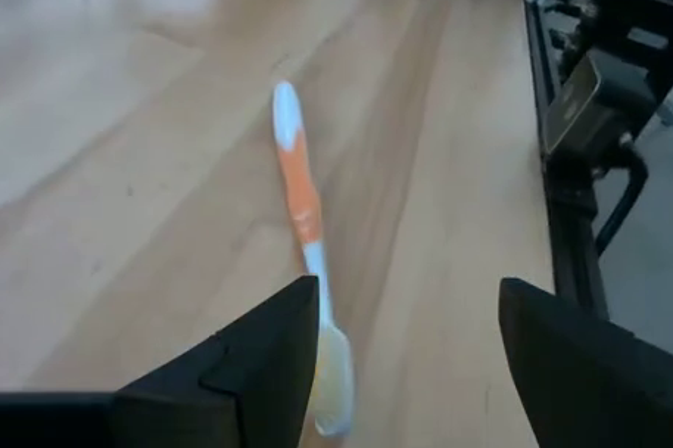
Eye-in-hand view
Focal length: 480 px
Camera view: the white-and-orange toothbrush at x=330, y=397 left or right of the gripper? From what I can see, left.
